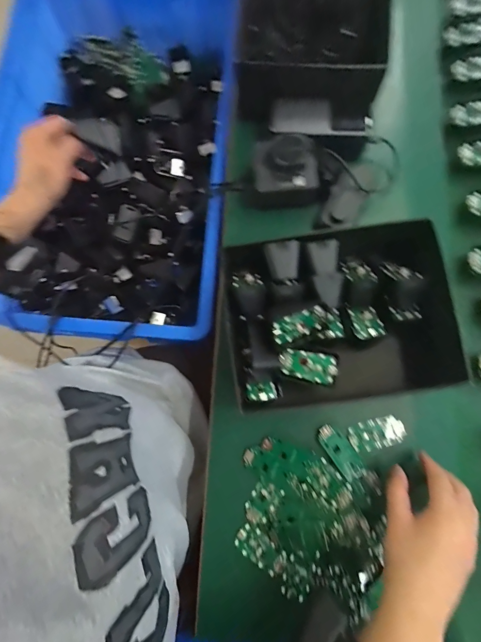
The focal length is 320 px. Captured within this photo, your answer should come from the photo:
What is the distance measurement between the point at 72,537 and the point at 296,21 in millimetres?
667

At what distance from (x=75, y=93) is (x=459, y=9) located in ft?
2.128

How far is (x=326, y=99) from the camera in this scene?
428 mm

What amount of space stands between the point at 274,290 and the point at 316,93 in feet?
0.872

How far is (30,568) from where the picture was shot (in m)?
0.168

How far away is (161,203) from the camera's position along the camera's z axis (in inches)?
24.23

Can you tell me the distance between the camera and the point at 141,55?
2.320ft

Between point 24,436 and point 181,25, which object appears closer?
point 24,436

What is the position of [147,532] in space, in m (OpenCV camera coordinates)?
(-0.073, 0.166, 0.246)

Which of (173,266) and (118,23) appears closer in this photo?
(173,266)

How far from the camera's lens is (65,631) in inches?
6.59

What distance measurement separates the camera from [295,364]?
0.375 m

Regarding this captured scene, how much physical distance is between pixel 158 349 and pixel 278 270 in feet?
0.975

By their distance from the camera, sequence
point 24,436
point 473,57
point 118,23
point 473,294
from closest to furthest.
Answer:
point 24,436
point 473,294
point 473,57
point 118,23

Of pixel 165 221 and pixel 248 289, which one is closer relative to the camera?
pixel 248 289

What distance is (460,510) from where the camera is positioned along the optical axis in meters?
0.295

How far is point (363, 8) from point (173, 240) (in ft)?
1.391

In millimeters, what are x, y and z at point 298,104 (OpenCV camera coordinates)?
(75, -277, 429)

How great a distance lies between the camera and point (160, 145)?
0.609 metres

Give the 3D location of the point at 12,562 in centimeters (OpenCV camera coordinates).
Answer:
(-11.7, 12.4, 16.1)

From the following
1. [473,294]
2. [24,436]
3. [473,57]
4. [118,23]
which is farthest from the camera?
[118,23]

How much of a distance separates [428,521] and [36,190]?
1.831 ft

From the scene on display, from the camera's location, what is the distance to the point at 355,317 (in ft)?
1.274
